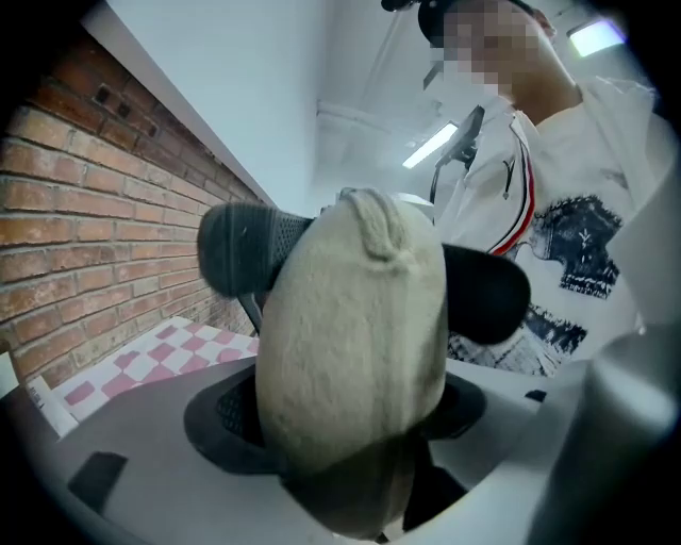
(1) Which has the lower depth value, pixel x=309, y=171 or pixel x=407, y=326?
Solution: Pixel x=407, y=326
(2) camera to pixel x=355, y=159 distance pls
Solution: ~2.33 meters
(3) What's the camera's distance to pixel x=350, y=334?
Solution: ~0.05 meters
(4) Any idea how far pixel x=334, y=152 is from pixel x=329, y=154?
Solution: ~0.12 meters
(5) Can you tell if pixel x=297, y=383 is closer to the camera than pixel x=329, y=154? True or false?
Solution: True
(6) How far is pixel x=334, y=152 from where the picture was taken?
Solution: ~2.25 meters
